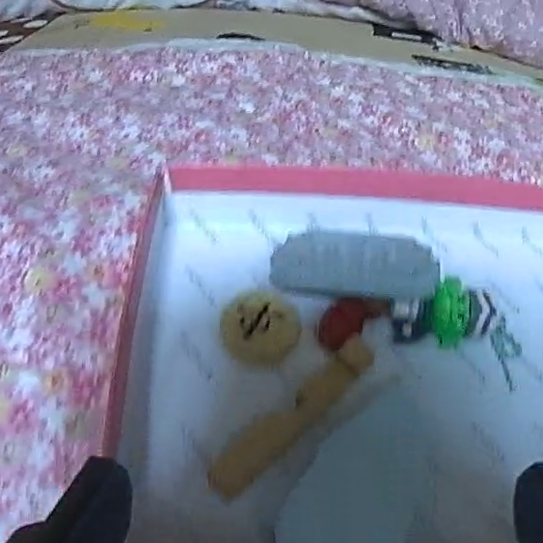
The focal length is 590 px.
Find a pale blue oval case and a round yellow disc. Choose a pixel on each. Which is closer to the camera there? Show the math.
Pale blue oval case: pixel (354, 504), depth ≈ 17.8 cm
Round yellow disc: pixel (259, 326), depth ≈ 21.7 cm
Comparison: 17.8 < 21.7
Closer: pale blue oval case
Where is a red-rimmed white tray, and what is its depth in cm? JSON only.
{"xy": [142, 316], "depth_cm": 21.1}
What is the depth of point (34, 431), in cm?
19.1
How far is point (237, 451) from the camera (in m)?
0.187
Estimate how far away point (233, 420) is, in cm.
20.4
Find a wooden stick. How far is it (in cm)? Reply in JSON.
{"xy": [291, 422], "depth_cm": 19.6}
